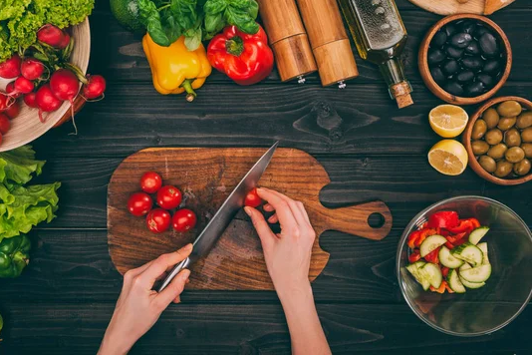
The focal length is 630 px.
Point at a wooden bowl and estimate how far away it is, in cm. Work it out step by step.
Location: (427, 70)
Opposite edges: (422, 77), (508, 42)
Size in the image = √((508 - 422)² + (77 - 42)²) = 93 px
Actual size ≈ 13.9 cm
Distance from the camera = focal length × actual size / size in the image = 630 × 13.9 / 93 = 94.2 cm
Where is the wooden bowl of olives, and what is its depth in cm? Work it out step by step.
Location: (464, 59)
Opposite edges: (422, 78), (508, 40)
Size in the image = √((508 - 422)² + (78 - 40)²) = 94 px
Actual size ≈ 13.9 cm
Distance from the camera = focal length × actual size / size in the image = 630 × 13.9 / 94 = 93.2 cm
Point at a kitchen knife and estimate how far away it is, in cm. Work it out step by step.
Location: (224, 215)
Opposite edges: (162, 289), (278, 142)
Size in the image = √((278 - 162)² + (289 - 142)²) = 187 px
Actual size ≈ 28.2 cm
Distance from the camera = focal length × actual size / size in the image = 630 × 28.2 / 187 = 95.0 cm
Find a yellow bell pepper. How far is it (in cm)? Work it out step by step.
Location: (176, 67)
Opposite edges: (141, 44), (203, 82)
Size in the image = √((203 - 141)² + (82 - 44)²) = 73 px
Actual size ≈ 10.7 cm
Distance from the camera = focal length × actual size / size in the image = 630 × 10.7 / 73 = 92.3 cm
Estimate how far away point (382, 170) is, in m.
1.011
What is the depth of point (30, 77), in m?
0.845
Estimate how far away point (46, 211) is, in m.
0.962
